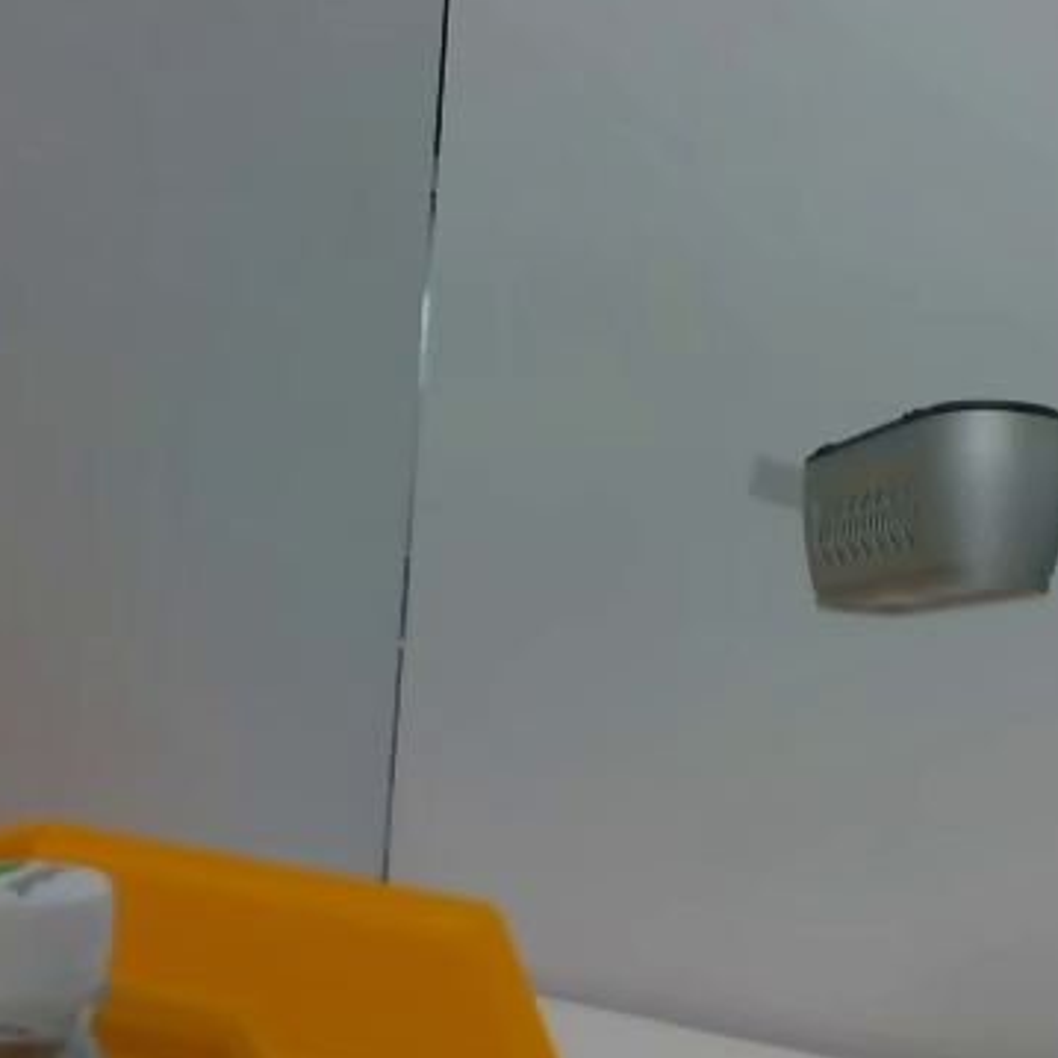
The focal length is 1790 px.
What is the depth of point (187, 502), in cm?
77.1
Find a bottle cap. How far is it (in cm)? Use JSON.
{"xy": [13, 932], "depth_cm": 29.8}
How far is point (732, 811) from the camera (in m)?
0.872
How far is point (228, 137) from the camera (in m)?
0.785
